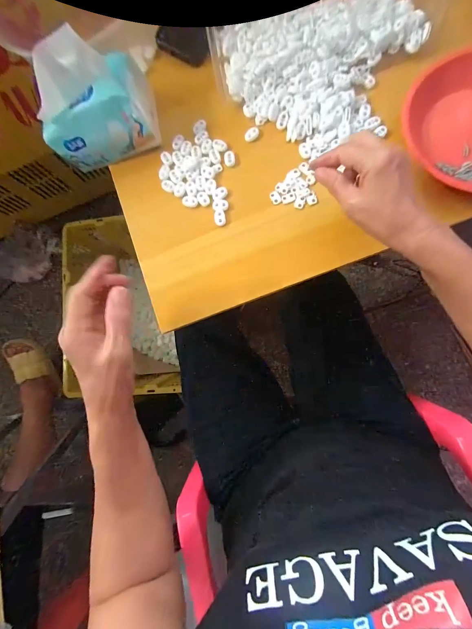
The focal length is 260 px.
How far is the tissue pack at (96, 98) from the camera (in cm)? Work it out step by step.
Edges: (67, 24), (106, 167)
True span: about 19.9 cm
Span in pixels = sqrt((106 - 67)^2 + (167 - 24)^2) = 148 px
Depth = focal length * true span / span in pixels = 260 * 19.9 / 148 = 35.0 cm
